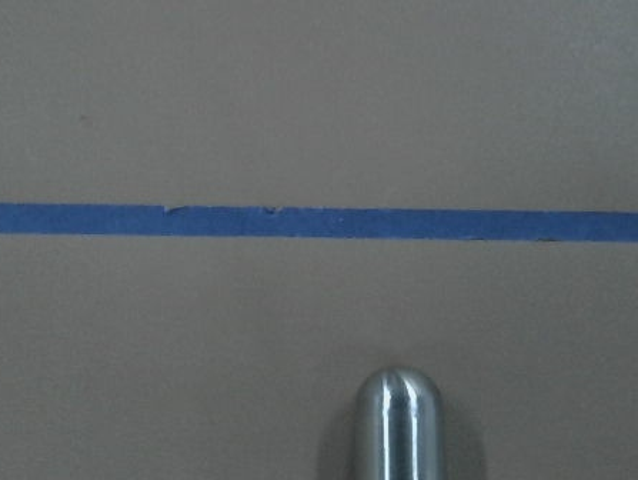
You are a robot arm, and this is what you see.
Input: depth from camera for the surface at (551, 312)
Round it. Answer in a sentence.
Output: Seen from the camera, the surface at (551, 312) lies at a depth of 20 centimeters.
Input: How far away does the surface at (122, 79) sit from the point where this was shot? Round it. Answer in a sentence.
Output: The distance from the camera to the surface at (122, 79) comes out to 22 centimeters.
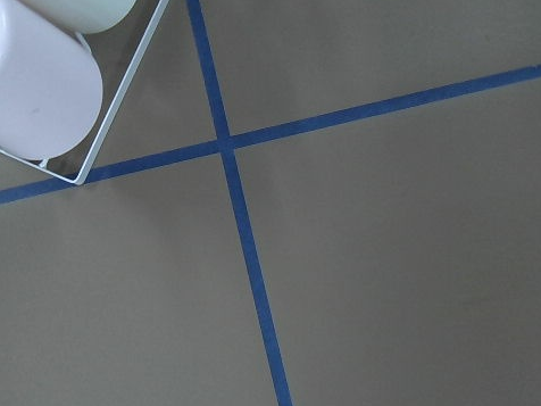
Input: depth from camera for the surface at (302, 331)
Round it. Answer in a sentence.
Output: Seen from the camera, the surface at (302, 331) lies at a depth of 38 centimeters.
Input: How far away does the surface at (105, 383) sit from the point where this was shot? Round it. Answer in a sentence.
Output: The distance from the camera to the surface at (105, 383) comes out to 37 centimeters.
